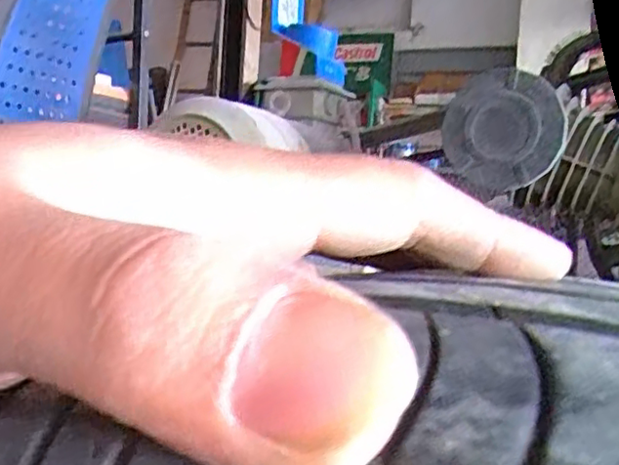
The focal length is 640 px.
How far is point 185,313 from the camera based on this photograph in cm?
6.6

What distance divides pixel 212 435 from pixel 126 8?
1.358m

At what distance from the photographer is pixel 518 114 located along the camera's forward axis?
2.193 ft

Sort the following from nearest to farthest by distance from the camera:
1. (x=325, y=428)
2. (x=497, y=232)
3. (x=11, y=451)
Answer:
(x=325, y=428)
(x=11, y=451)
(x=497, y=232)

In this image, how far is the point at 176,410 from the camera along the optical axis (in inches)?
2.61

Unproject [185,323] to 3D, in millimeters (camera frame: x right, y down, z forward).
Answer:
(-13, 9, 66)

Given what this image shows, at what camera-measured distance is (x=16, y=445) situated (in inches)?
3.38

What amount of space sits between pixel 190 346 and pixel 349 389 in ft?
0.055

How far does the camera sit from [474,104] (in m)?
0.679

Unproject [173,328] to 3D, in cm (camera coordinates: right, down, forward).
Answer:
(-1.4, 1.0, 6.6)

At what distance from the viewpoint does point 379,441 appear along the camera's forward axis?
6.6cm

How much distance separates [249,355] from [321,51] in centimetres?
99.9

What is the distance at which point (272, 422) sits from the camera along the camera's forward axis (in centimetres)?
6.5

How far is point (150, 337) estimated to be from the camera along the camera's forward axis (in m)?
0.065

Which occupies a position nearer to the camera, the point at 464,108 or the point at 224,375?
the point at 224,375

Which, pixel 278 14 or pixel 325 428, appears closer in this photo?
pixel 325 428

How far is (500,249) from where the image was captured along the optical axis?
0.148m

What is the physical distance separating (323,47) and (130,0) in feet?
1.673

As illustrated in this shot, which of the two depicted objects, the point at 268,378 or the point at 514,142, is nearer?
the point at 268,378

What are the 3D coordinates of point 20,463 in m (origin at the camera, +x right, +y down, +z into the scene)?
(-0.038, 0.030, 0.084)

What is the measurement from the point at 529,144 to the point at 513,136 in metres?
0.021

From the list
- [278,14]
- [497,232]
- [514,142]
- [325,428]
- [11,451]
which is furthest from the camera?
[278,14]
